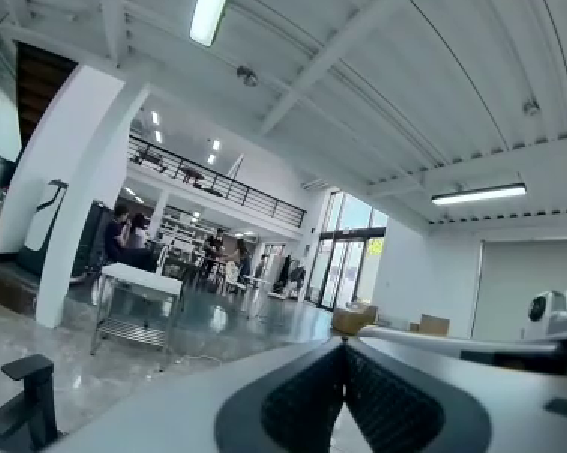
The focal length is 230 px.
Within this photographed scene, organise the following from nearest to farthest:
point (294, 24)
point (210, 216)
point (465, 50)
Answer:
1. point (465, 50)
2. point (294, 24)
3. point (210, 216)

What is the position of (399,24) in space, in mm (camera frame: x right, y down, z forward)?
(677, -1337, 1051)

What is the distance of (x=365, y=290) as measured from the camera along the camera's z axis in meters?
4.78

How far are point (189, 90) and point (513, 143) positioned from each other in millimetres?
3425

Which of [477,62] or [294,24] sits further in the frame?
[294,24]

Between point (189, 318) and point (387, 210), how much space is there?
332.5 cm

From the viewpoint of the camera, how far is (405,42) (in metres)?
1.15

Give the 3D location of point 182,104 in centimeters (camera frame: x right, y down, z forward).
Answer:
(-118.0, -135.2, 237.1)

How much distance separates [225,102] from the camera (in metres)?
2.48

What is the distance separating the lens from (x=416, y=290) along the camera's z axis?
3.90m

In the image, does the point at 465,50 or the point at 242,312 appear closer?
the point at 465,50

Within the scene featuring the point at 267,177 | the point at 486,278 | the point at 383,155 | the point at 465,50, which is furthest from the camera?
the point at 267,177

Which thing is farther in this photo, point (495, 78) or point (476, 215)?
point (476, 215)

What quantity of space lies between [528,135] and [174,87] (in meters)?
3.61

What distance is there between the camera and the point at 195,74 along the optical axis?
218.7cm

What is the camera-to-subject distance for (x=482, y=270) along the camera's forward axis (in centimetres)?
294.8

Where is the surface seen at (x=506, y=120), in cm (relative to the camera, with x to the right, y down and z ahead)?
(185.5, -95.5, 125.3)

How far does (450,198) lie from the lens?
86.35 inches

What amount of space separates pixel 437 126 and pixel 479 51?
2.865 ft

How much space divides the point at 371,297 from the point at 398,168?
3.28 m

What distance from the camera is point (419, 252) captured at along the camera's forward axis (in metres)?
4.04

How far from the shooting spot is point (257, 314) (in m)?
3.84

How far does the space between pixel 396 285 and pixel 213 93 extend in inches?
182.96
